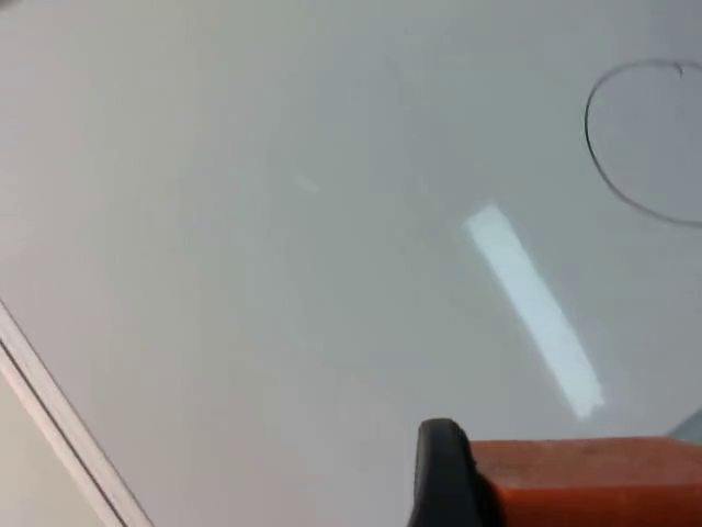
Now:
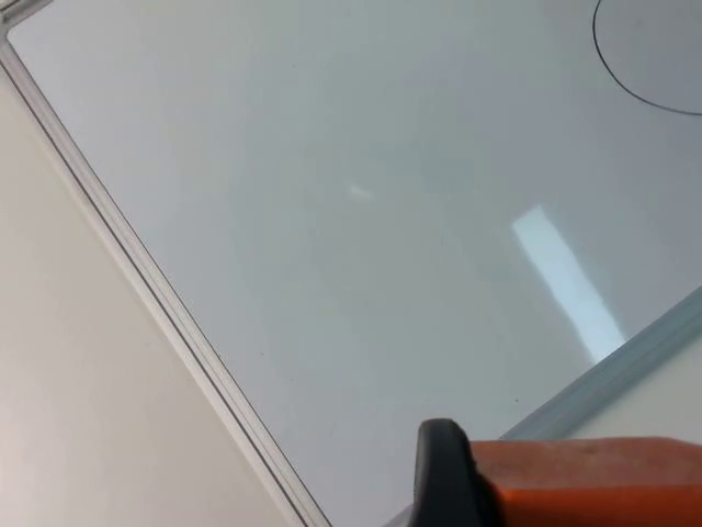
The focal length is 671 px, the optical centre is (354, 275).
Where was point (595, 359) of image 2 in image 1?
hidden
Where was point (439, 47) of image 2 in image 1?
[405, 121]
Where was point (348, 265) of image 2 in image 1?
[291, 387]
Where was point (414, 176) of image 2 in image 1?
[372, 279]
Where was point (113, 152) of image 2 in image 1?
[0, 236]
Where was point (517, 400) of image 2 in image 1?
out of view
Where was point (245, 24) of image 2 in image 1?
[170, 78]
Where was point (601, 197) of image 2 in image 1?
[585, 311]
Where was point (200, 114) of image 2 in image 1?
[112, 191]
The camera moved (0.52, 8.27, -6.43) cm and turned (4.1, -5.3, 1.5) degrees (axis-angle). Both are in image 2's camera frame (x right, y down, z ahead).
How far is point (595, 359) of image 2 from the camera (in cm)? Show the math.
In image 1: hidden, so can't triangulate
Estimated depth: about 36.9 cm
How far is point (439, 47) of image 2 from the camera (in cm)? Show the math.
In image 1: (405, 121)
Lens distortion: small
Without the rotation = (405, 121) rotated by (-4.1, 5.3, -1.5) degrees = (463, 167)
Disparity in y = 167 - 47 = 120 px
Pixels from centre = 167 - 275 = -108 px
Depth = (focal length * move down - pixels from centre * move ahead) / disparity = (671 * 8.27 - (-108) * (-6.43)) / 120 = (5549.17 - 694.44) / 120 = 4854.73 / 120 = 40.5 cm
